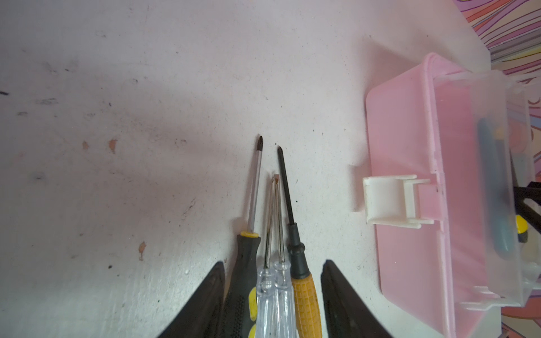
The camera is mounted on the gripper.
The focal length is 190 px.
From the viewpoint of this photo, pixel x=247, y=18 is 0.166 metres away.
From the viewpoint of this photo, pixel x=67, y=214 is 0.105 metres away.
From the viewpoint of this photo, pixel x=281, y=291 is 0.159 metres away.
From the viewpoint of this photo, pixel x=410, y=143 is 0.191 metres away.
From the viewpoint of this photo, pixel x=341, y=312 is 0.071 metres away.
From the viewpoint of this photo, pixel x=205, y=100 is 0.145 metres away.
